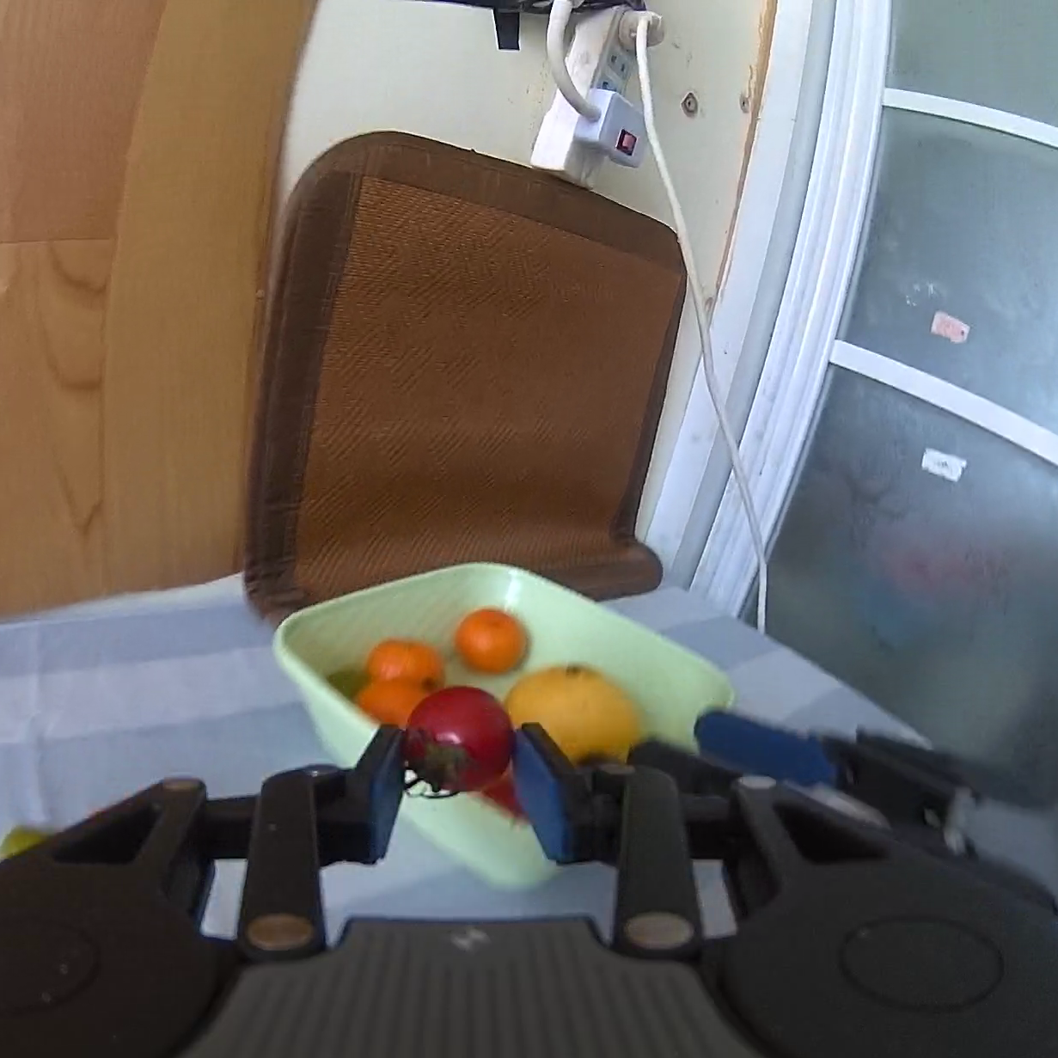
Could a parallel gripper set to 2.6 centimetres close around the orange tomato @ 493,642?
Nope
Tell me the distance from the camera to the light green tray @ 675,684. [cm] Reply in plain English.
The camera is 32.1 centimetres from the light green tray @ 675,684.
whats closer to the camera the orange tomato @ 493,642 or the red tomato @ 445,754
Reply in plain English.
The red tomato is the nearer one.
